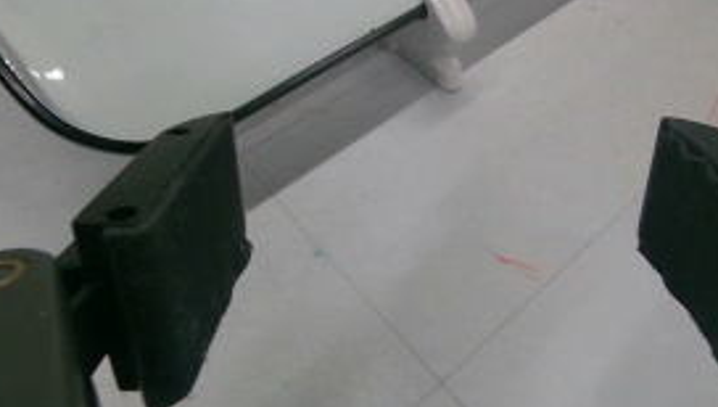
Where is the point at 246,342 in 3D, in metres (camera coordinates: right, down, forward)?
(-0.029, 0.036, 0.153)

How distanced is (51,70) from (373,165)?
0.09 metres

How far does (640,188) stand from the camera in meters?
0.18

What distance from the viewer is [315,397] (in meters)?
0.14

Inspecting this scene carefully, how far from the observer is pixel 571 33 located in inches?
8.68

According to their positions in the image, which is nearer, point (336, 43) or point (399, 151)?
point (336, 43)

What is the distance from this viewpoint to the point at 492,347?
15.2 centimetres

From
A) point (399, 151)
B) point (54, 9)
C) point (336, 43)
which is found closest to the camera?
point (54, 9)

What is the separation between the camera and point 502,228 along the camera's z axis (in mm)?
173

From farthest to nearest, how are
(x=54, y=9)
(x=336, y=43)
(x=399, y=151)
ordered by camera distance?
(x=399, y=151) > (x=336, y=43) > (x=54, y=9)

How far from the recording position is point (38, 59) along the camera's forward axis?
13.7cm

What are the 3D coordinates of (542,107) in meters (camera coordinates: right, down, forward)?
(0.066, -0.034, 0.199)

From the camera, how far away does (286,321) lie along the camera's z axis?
15.6cm

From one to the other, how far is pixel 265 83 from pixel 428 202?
2.36 inches

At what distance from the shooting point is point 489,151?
0.19m

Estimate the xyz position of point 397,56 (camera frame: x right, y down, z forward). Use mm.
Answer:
(15, -54, 210)

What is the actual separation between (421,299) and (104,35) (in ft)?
0.34

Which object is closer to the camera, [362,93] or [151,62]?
[151,62]

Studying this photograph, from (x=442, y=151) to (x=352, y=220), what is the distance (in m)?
0.04

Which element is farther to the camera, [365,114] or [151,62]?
[365,114]

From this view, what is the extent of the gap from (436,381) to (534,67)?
0.408 feet

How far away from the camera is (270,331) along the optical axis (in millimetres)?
155
